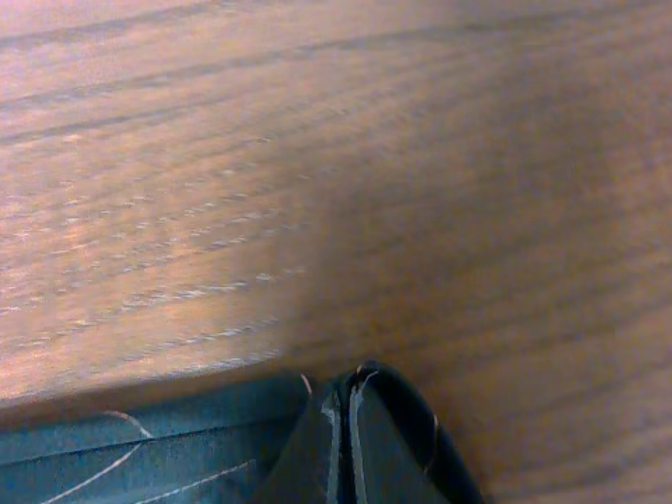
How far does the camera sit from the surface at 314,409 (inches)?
about 3.2 inches

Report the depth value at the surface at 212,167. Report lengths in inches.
about 4.6 inches

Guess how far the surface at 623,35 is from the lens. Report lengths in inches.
about 4.2 inches

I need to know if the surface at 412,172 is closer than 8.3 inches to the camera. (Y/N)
Y

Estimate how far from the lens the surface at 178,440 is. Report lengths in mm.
about 107 millimetres

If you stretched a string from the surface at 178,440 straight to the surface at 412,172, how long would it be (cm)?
about 8.5 centimetres

